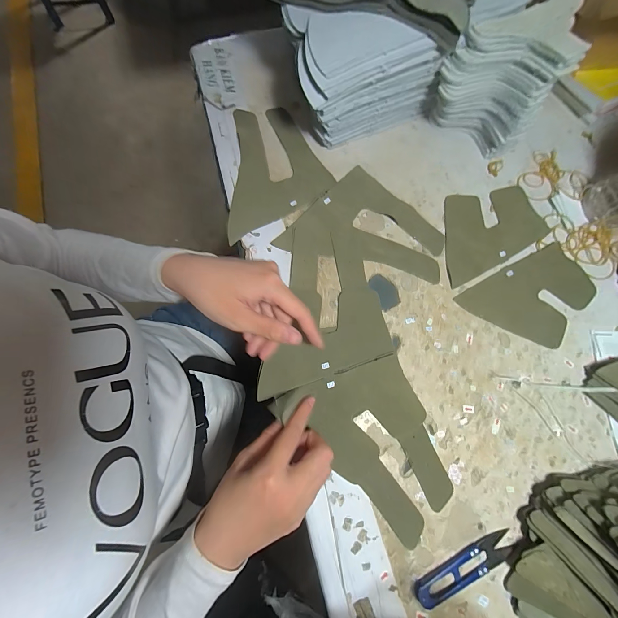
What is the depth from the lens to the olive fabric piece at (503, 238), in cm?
35.6
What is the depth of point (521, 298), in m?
0.331
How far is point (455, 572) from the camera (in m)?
0.257
